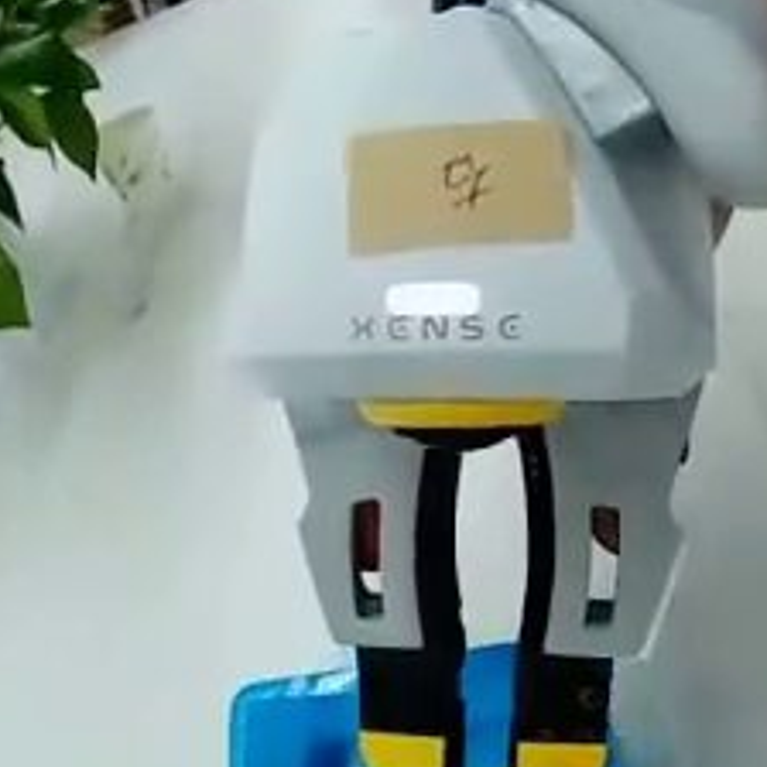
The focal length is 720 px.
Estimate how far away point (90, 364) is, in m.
0.452
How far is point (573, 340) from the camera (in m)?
0.077
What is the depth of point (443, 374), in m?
0.082
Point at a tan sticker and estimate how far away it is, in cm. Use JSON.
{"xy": [450, 183], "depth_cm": 7.7}
